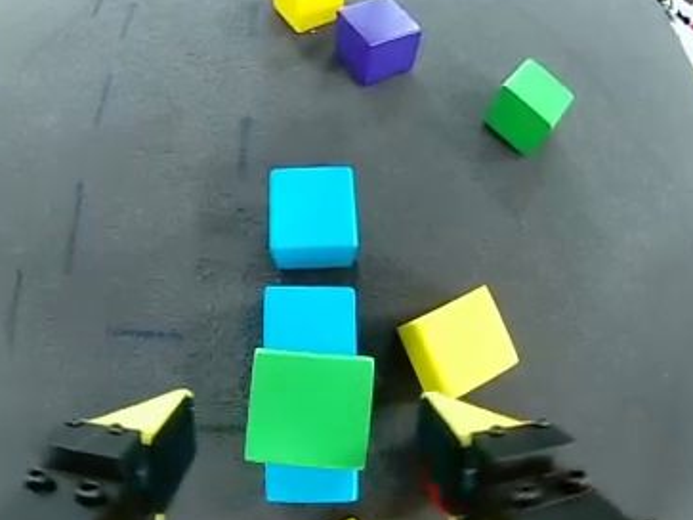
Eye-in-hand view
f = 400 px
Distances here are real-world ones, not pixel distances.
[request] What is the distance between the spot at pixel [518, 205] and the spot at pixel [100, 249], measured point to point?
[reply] ~196 millimetres
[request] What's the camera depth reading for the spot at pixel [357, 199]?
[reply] ~173 millimetres
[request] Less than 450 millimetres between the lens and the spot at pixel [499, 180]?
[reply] Yes
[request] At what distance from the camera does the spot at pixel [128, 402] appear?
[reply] ~143 millimetres
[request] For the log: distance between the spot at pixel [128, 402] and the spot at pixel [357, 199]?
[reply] ~132 millimetres
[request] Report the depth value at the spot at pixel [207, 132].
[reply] ~177 millimetres
